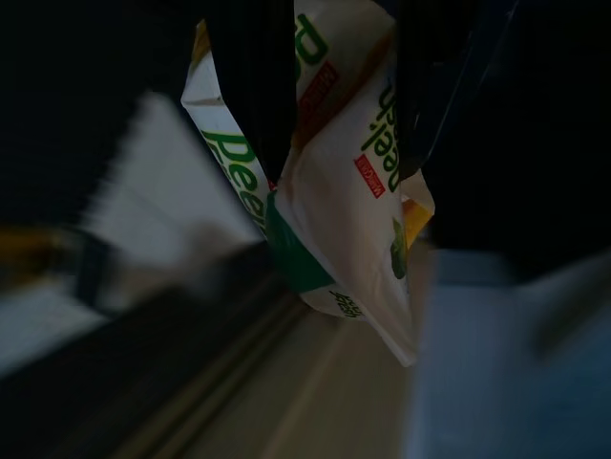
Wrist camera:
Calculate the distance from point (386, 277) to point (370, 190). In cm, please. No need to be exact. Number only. 2
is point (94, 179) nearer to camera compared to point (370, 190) no
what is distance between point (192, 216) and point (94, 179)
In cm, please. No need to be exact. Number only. 26
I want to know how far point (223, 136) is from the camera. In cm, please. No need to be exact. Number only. 10
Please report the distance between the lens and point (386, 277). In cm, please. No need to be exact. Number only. 8
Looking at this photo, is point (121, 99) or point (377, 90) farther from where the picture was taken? point (121, 99)
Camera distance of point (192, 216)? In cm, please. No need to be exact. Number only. 85
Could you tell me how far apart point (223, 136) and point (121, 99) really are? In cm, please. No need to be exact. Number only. 83
